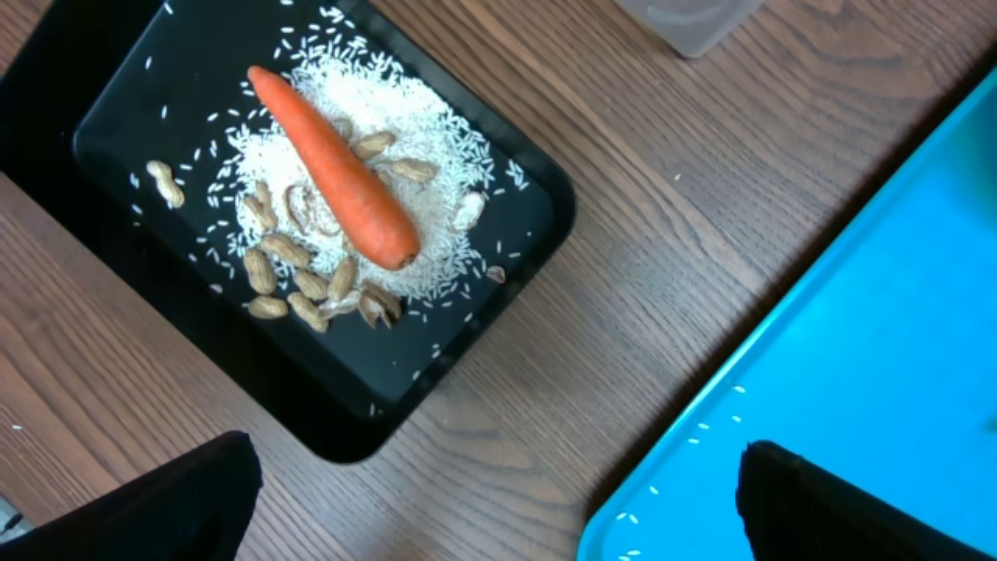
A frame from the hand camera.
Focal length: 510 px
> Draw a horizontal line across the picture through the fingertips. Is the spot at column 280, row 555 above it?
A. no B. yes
A
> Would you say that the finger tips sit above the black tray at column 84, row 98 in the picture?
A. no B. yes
A
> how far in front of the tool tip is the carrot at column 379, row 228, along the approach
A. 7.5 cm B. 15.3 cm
B
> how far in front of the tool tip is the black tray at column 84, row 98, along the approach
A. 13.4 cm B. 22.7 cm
B
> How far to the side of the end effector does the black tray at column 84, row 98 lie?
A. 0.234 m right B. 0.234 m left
B
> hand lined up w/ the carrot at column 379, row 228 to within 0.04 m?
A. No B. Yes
A
